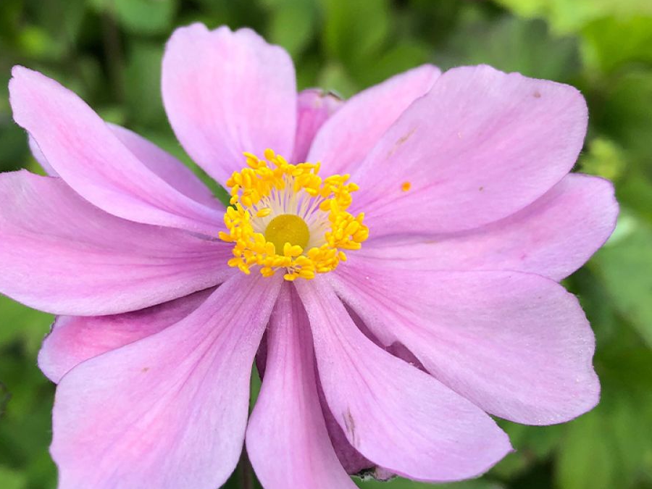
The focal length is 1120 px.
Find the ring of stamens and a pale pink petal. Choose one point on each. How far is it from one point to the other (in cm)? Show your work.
Ring of stamens: at (290, 219), depth ≈ 12.8 cm
Pale pink petal: at (69, 248), depth ≈ 11.3 cm
Offset across the image ≈ 2.3 cm
Depth offset = 12.8 − 11.3 = 1.5 cm
Total distance = √(offset across the image² + depth offset²) = √(2.3² + 1.5²) = 2.7 cm
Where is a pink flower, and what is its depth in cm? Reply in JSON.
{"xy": [295, 284], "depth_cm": 12.3}
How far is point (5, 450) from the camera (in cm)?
17.8
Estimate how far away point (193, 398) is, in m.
0.110
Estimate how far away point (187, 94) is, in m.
0.129
